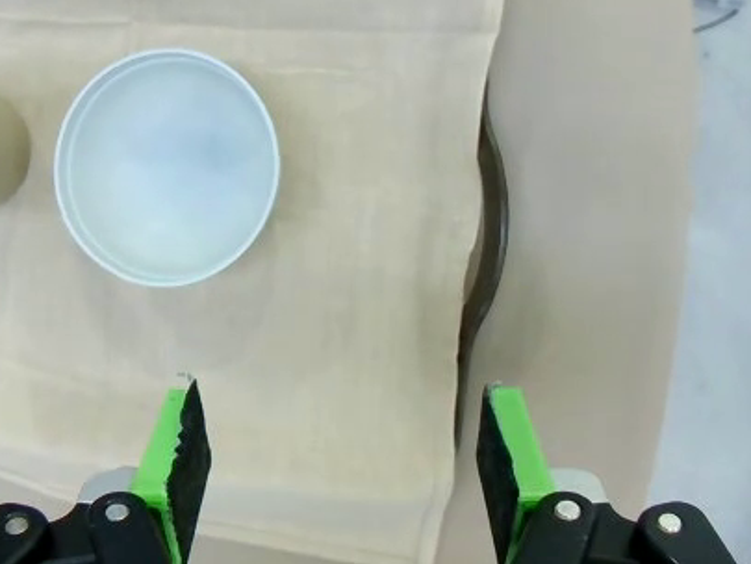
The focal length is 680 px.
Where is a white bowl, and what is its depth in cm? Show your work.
Location: (165, 169)
Edge pixels: (166, 51), (166, 286)
Size in the image = 286 − 51 = 235 px
Physical size ≈ 12.5 cm
Depth = focal length × physical size / size in the image = 680 × 12.5 / 235 = 36.2 cm
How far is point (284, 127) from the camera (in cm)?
36.6
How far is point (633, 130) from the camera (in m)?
0.33
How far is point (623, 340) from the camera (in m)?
0.34
